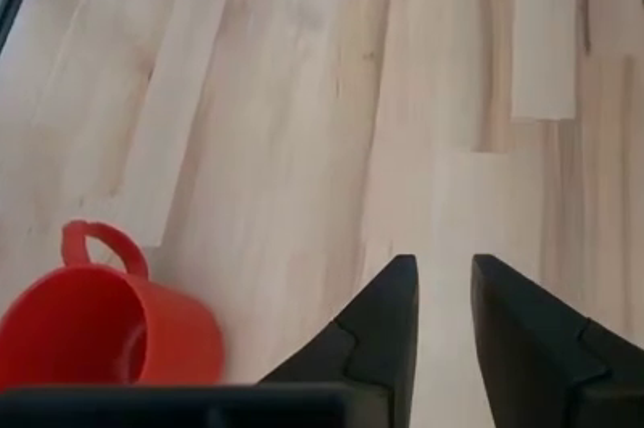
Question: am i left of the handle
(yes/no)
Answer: No

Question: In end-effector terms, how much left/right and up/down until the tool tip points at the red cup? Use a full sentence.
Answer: Before approaching the red cup, the arm must first move 187 mm left and 129 mm down.

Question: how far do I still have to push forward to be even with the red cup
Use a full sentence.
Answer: In the pointing direction, the distance still to close between the jaws and the red cup is 159 mm.

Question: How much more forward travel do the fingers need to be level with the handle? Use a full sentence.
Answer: The approach-axis offset between the TCP and the handle is 159 mm.

